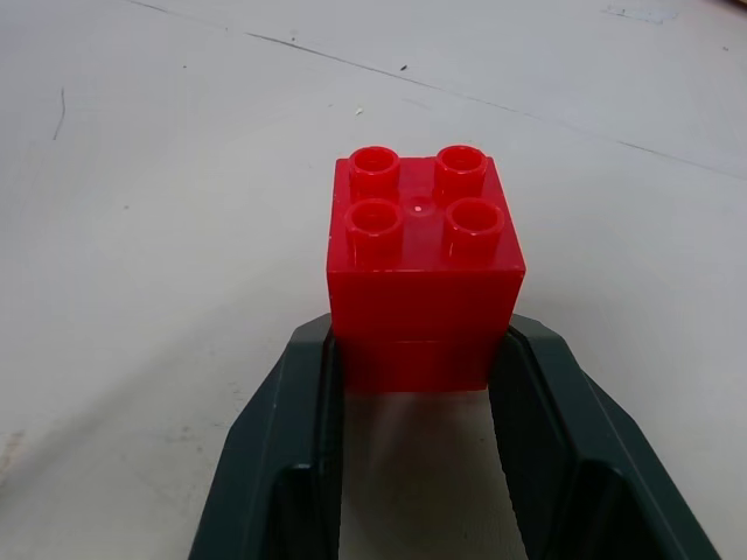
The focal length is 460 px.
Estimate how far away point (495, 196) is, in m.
0.083
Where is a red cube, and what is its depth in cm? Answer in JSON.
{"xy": [425, 261], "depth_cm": 7.3}
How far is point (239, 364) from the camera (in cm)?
10.4
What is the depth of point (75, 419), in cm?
9.5
